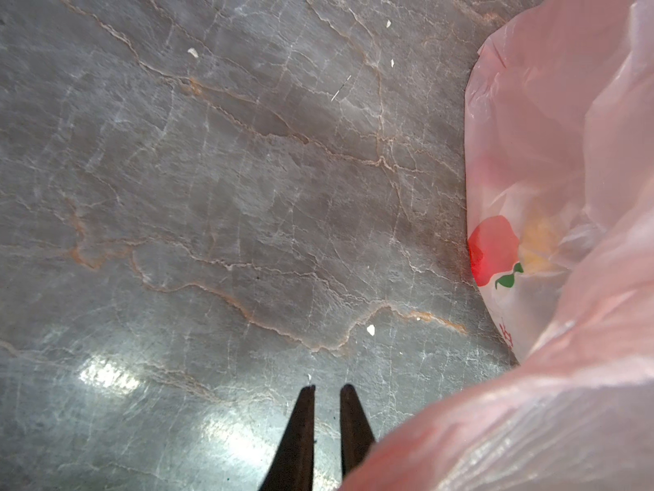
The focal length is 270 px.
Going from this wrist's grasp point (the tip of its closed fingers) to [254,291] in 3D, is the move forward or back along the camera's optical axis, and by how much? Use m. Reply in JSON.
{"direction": "forward", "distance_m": 0.065}

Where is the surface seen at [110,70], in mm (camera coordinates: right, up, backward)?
(-114, 85, -144)

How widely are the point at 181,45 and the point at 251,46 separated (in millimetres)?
40

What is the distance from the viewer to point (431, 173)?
0.692 feet

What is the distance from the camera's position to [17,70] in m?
0.131

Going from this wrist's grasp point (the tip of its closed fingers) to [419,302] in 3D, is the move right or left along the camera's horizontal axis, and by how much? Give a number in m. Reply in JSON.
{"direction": "right", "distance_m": 0.066}

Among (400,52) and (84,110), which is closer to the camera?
(84,110)

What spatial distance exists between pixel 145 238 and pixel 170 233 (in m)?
0.012

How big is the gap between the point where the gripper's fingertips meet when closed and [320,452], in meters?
0.095

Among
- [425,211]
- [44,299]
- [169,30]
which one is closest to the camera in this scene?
[44,299]

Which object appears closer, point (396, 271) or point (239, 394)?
point (239, 394)

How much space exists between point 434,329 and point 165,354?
0.559 feet

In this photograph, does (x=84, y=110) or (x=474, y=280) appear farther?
(x=474, y=280)

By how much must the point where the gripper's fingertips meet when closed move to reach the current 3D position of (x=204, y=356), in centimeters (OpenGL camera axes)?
(-6.5, -0.5, -5.3)

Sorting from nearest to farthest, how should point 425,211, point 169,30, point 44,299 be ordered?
1. point 44,299
2. point 169,30
3. point 425,211

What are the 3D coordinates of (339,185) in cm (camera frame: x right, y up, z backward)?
(0.8, 3.7, -18.4)

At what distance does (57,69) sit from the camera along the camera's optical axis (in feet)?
0.447

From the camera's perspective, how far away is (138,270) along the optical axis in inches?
5.56

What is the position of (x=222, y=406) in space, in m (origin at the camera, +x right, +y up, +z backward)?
(-0.056, -0.080, -0.149)

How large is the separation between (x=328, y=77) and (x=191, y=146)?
0.100m

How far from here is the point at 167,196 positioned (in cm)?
14.8

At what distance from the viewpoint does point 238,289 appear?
6.17 inches

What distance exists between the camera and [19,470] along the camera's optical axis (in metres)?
0.120

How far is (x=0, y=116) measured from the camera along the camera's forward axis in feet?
0.418

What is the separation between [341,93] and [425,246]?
4.66 inches

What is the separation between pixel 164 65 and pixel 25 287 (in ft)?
0.406

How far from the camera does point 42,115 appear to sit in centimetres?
13.3
